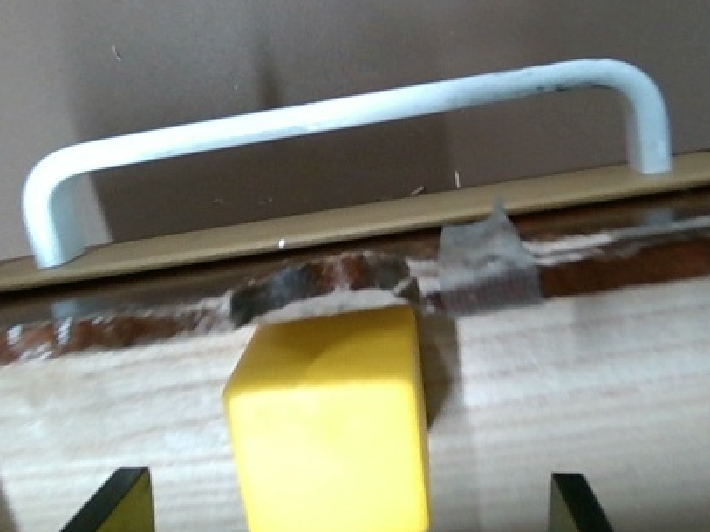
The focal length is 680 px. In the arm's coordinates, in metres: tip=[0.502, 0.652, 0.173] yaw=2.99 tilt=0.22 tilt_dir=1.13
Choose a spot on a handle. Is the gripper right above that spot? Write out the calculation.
Handle: at (344, 119)
Spot straight below the gripper: (364, 448)
Offset right in the picture ≈ -0.003 m
Offset up in the picture ≈ 0.086 m
Picture right, in the arm's axes = (cos(yaw), sin(yaw)) = (cos(2.99), sin(2.99)) = (-0.989, 0.151)
Picture up, in the arm's axes = (-sin(yaw), cos(yaw)) = (-0.151, -0.989)
Move = offset right × picture right + offset up × picture up = -0.003 × (-0.989, 0.151) + 0.086 × (-0.151, -0.989) = (-0.010, -0.086) m
Goal = tip + move = (0.502, 0.652) + (-0.010, -0.086) = (0.492, 0.566) m
Distance to move = √((-0.010)² + (-0.086)²) = 0.087 m
Lined up (within 0.02 m)? 0.087 ≥ 0.02, so no
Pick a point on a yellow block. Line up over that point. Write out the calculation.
Yellow block: at (330, 424)
Spot straight below the gripper: (364, 448)
Offset right in the picture ≈ -0.009 m
Offset up in the picture ≈ 0.007 m
Picture right, in the arm's axes = (cos(yaw), sin(yaw)) = (cos(2.99), sin(2.99)) = (-0.989, 0.151)
Picture up, in the arm's axes = (-sin(yaw), cos(yaw)) = (-0.151, -0.989)
Move = offset right × picture right + offset up × picture up = -0.009 × (-0.989, 0.151) + 0.007 × (-0.151, -0.989) = (0.008, -0.008) m
Goal = tip + move = (0.502, 0.652) + (0.008, -0.008) = (0.510, 0.644) m
Distance to move = √(0.008² + (-0.008)²) = 0.011 m
Already lined up (within 0.02 m)? 0.011 < 0.02, so yes
